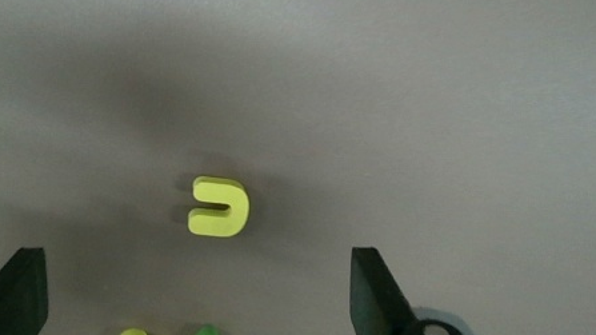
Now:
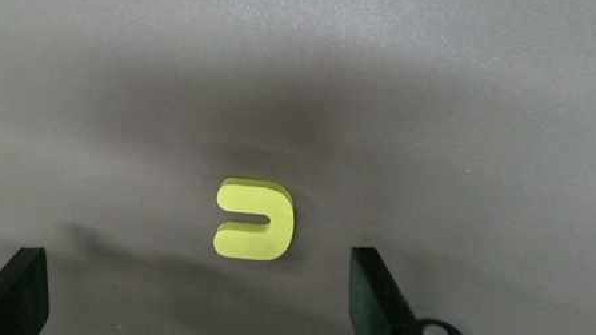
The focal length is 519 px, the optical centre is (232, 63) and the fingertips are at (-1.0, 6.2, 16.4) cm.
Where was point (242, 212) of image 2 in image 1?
[210, 202]
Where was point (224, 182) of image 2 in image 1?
[197, 179]
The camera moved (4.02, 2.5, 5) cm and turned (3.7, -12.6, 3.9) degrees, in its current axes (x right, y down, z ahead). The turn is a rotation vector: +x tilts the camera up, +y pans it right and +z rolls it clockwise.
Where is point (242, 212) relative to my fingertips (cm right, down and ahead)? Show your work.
Match in image 1: (210, 202)
Lens distortion: small
With the camera's turn undone = (210, 202) rotated by (-3.7, 12.6, -3.9) degrees = (337, 239)
Shift in x = 337 - 242 = 95 px
Pixels from centre = 337 - 232 = 105 px
Depth = (focal length · move right - pixels from centre · move ahead) / shift = (519 · 4.02 - 105 · 5) / 95 = (2086.38 - 525) / 95 = 1561.38 / 95 = 16.4 cm
Right of the camera = (x - centre x) · depth / focal length = (242 - 232) · 16.4 / 519 = 0.3 cm
Down from the camera = (y - centre y) · depth / focal length = (212 - 63) · 16.4 / 519 = 4.7 cm
From the fingertips = (right, down, depth) - fingertips = (0.3, 4.7, 16.4) - (-1.0, 6.2, 16.4) = (1.3, -1.5, 0.0) cm
Between the fingers? maybe
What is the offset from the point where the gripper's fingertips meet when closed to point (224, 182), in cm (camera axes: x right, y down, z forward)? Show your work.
Match in image 1: (197, 179)
Lens distortion: small
With the camera's turn undone = (197, 179) rotated by (-3.7, 12.6, -3.9) degrees = (322, 215)
Shift in x = 322 - 224 = 98 px
Pixels from centre = 322 - 232 = 90 px
Depth = (focal length · move right - pixels from centre · move ahead) / shift = (519 · 4.02 - 90 · 5) / 98 = (2086.38 - 450) / 98 = 1636.38 / 98 = 16.7 cm
Right of the camera = (x - centre x) · depth / focal length = (224 - 232) · 16.7 / 519 = -0.3 cm
Down from the camera = (y - centre y) · depth / focal length = (182 - 63) · 16.7 / 519 = 3.8 cm
From the fingertips = (right, down, depth) - fingertips = (-0.3, 3.8, 16.7) - (-1.0, 6.2, 16.4) = (0.7, -2.4, 0.3) cm
Between the fingers? no
